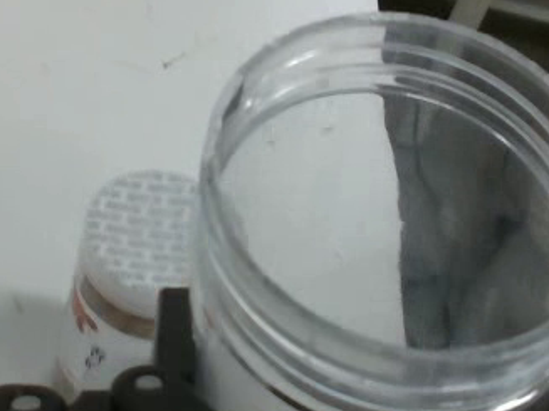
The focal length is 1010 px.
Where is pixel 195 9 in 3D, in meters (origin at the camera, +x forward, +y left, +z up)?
(0.687, 0.053, 0.133)

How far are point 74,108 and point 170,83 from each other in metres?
0.068

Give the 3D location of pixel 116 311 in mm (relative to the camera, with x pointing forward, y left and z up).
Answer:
(392, 61, -41)

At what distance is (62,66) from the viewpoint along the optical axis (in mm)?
616

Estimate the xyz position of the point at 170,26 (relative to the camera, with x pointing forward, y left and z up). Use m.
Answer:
(0.668, 0.069, 0.119)

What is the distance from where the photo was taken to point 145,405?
138 mm

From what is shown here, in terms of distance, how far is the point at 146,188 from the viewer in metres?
0.410

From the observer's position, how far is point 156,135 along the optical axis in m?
0.601

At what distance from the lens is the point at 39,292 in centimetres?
50.6

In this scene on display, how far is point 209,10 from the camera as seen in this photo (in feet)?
2.262

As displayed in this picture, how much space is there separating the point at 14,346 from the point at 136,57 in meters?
0.229

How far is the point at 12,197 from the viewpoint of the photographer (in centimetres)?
54.1

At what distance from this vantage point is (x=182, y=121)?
0.615 m

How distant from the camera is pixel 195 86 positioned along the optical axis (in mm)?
637

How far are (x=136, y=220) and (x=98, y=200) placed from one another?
0.69 inches

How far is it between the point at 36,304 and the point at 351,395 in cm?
38.0
